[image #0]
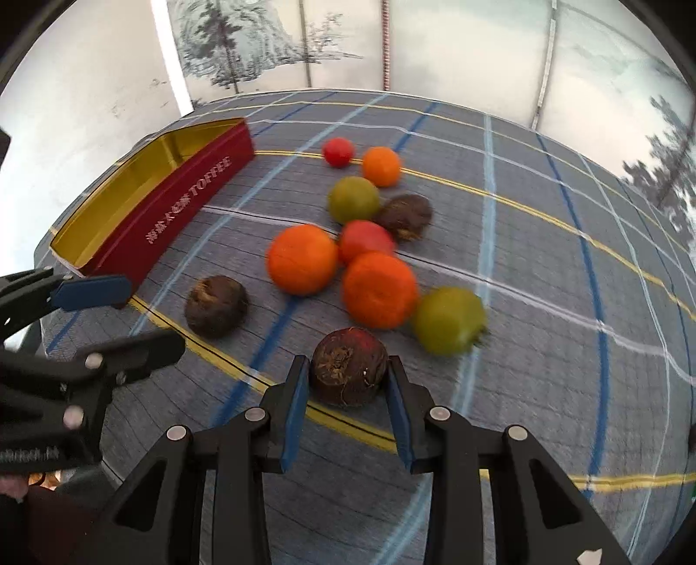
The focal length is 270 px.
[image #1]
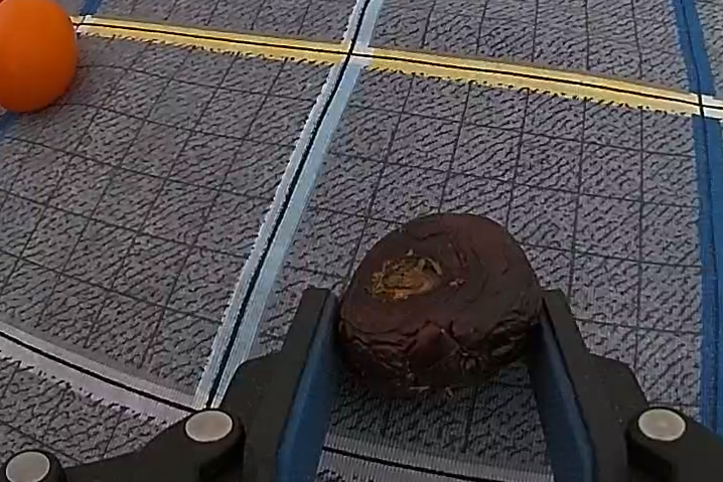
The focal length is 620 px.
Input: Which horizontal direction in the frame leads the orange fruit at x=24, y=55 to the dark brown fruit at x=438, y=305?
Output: Right.
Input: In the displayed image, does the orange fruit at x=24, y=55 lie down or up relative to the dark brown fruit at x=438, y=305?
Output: Up.
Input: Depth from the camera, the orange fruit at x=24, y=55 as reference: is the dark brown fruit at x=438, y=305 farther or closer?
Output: Closer.
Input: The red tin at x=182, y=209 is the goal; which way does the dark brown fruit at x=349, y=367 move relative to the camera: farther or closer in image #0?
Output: Farther.
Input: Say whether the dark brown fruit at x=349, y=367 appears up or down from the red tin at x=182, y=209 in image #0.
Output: Down.
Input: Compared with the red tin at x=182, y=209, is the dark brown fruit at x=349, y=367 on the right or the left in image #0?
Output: Right.
